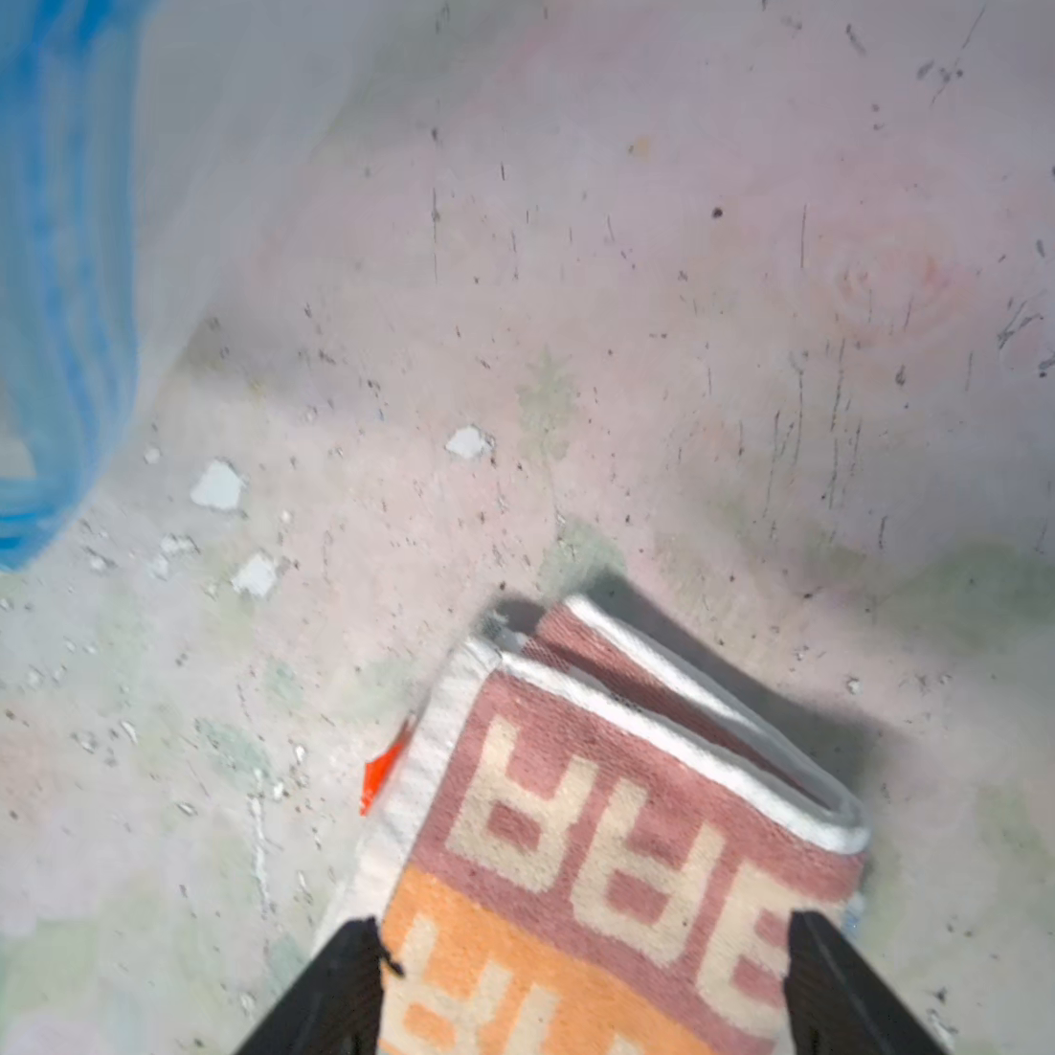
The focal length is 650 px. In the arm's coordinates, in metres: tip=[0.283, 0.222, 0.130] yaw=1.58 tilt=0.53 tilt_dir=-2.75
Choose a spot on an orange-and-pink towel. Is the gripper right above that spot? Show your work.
Orange-and-pink towel: pixel (604, 832)
Where the gripper would land: (641, 762)
Offset right in the picture: about -0.011 m
Offset up in the picture: about -0.020 m
Picture right, in the arm's axes = (cos(yaw), sin(yaw)) = (cos(1.58), sin(1.58)) = (-0.009, 1.000)
Picture up, in the arm's axes = (-sin(yaw), cos(yaw)) = (-1.000, -0.009)
Move = offset right * picture right + offset up * picture up = -0.011 * (-0.009, 1.000) + (-0.020) * (-1.000, -0.009) = (0.020, -0.011) m
New position = tip + move = (0.283, 0.222) + (0.020, -0.011) = (0.303, 0.211) m
Distance to move = sqrt(0.020^2 + (-0.011)^2) = 0.023 m
Lined up (within 0.02 m)? 0.023 >= 0.02, so no
